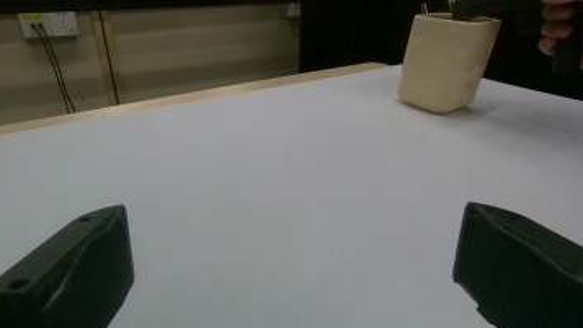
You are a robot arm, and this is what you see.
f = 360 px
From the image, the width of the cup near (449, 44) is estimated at 9.8 centimeters.
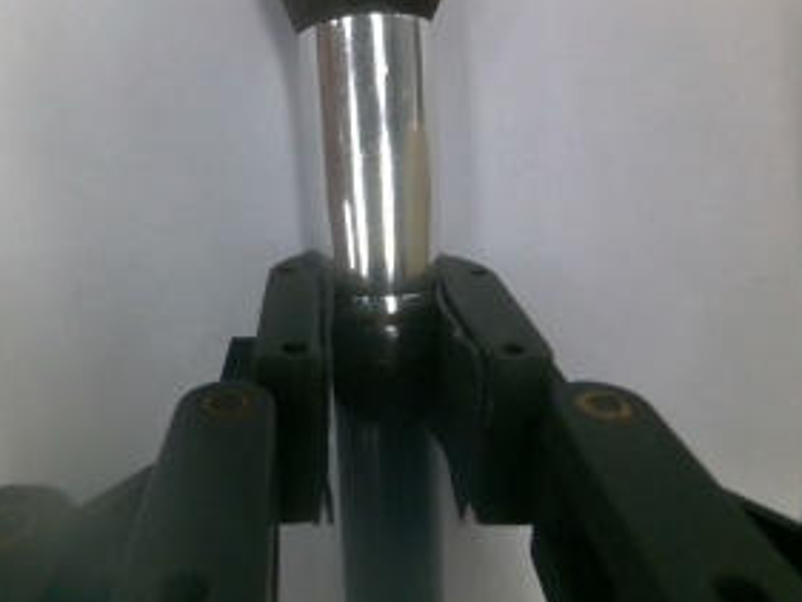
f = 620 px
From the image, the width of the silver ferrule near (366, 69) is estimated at 1.6 centimeters.
